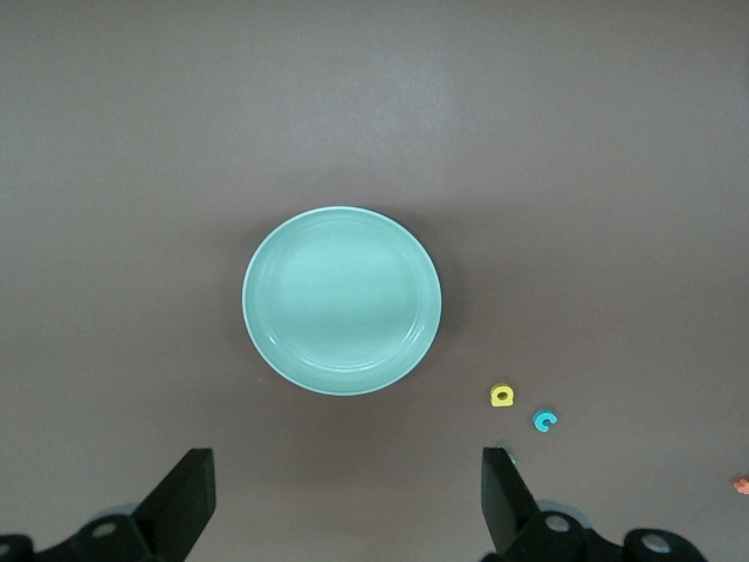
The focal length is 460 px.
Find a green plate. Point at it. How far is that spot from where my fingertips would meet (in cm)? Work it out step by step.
Where the fingertips would meet: at (349, 457), depth ≈ 16.4 cm
Green plate: at (342, 301), depth ≈ 47.5 cm
Forward = object depth - fingertip depth = 47.5 - 16.4 = 31.1 cm
Right of the fingertips ≈ -2.7 cm
Down from the fingertips ≈ -4.6 cm
Straight-line distance = sqrt(forward^2 + right^2 + down^2) = sqrt(31.1^2 + (-2.7)^2 + (-4.6)^2) = 31.6 cm
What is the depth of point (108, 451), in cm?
52.7
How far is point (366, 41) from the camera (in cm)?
41.2
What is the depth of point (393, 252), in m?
0.46
